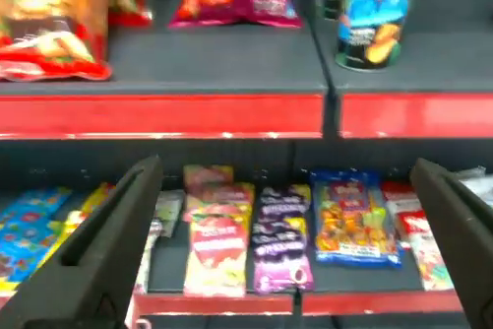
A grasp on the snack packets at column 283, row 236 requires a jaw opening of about 114 mm.
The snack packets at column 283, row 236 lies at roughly 658 mm from the camera.
